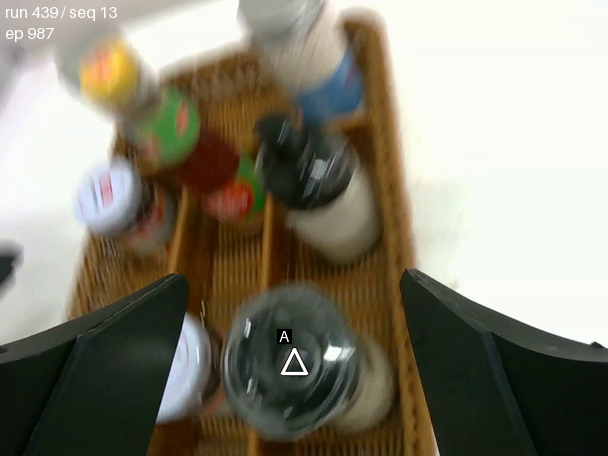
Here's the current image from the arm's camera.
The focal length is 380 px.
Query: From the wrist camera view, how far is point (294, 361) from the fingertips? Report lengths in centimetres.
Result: 3.6 cm.
